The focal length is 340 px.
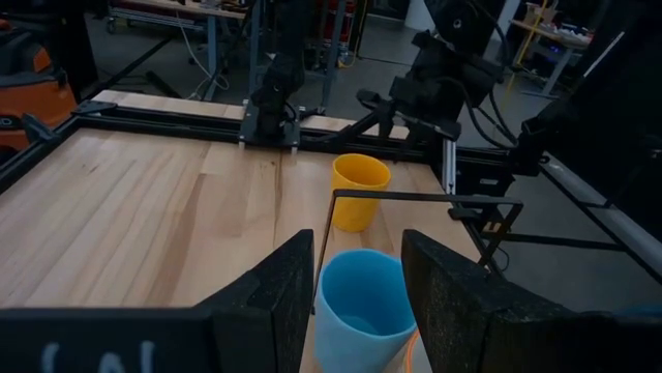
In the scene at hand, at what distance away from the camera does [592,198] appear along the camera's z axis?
2648mm

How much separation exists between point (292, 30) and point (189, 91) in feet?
9.051

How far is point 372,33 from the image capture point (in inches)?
205.69

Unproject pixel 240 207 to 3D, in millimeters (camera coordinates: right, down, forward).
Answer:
(-151, 29, 543)

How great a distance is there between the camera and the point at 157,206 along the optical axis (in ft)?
1.673

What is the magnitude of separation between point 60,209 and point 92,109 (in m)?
0.299

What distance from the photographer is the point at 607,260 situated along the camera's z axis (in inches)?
82.38

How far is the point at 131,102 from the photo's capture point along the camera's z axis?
74.8 cm

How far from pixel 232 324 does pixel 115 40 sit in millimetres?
4706

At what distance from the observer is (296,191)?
1.982ft

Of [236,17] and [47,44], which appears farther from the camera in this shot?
[236,17]

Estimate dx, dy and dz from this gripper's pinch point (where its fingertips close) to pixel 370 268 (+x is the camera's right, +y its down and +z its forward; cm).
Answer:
(2.6, 5.6, 21.2)

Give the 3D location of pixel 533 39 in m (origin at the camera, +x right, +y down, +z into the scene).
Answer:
(2.636, -1.977, 4.379)

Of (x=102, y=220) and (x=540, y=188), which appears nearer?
(x=102, y=220)

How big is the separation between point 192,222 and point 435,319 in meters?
0.479

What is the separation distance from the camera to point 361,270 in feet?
1.064

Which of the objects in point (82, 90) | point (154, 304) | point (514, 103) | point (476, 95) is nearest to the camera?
point (154, 304)

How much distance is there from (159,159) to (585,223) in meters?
2.809

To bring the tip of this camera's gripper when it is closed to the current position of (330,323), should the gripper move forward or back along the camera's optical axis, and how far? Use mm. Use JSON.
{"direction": "forward", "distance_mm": 153}

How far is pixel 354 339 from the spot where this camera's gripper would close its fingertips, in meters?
0.171

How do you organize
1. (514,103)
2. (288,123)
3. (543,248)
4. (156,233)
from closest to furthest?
(156,233)
(288,123)
(543,248)
(514,103)

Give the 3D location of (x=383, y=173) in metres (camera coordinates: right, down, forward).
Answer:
(0.078, -0.026, 0.529)

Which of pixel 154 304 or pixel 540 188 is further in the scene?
pixel 540 188

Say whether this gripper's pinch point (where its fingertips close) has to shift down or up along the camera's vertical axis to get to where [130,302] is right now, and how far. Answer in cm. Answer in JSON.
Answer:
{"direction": "down", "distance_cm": 10.9}

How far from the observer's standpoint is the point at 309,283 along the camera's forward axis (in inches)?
3.73

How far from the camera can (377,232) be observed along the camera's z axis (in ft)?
1.811

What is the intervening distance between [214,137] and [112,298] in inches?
15.29
